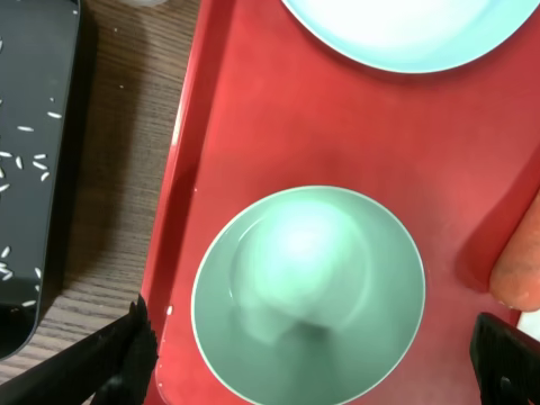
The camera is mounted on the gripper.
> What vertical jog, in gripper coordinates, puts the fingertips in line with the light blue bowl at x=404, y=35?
6.7 centimetres up
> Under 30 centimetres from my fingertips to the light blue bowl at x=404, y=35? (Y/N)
Y
